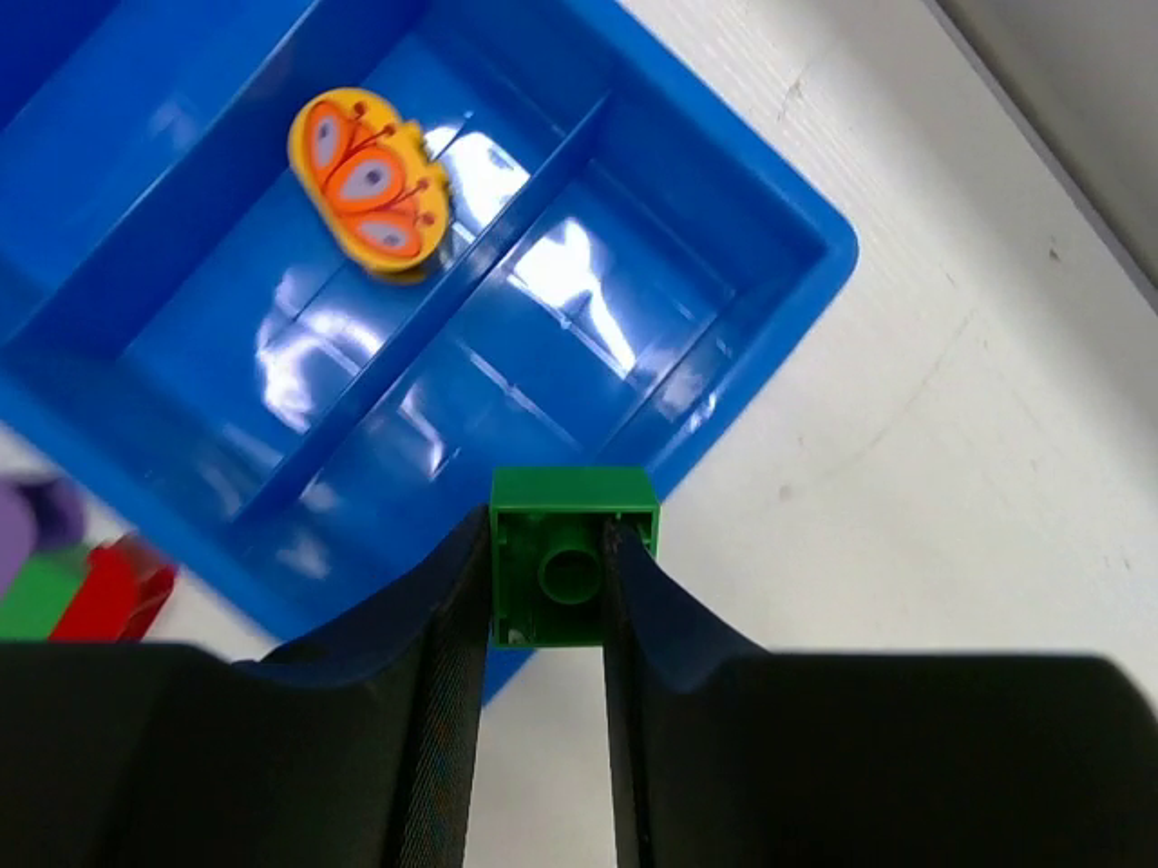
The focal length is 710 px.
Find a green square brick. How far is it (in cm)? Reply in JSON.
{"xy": [549, 510], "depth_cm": 13.4}
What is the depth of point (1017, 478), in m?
0.306
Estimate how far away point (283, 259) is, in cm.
26.6
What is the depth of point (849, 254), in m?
0.208
